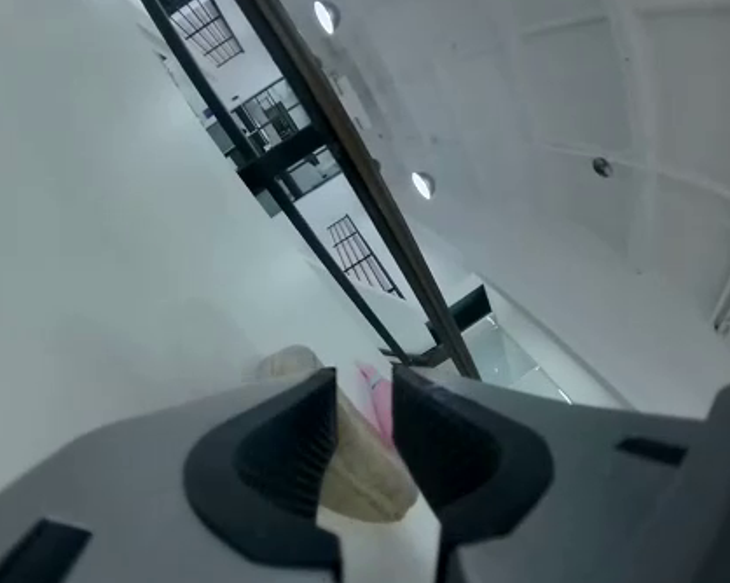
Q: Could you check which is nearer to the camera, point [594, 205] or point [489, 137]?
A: point [594, 205]
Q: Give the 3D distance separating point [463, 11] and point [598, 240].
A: 301 centimetres
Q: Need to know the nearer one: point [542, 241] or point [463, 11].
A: point [463, 11]
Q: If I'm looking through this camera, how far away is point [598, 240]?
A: 241 centimetres
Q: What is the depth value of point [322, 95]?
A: 48 centimetres
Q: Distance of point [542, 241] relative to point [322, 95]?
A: 342 centimetres
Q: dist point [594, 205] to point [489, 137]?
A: 154 centimetres
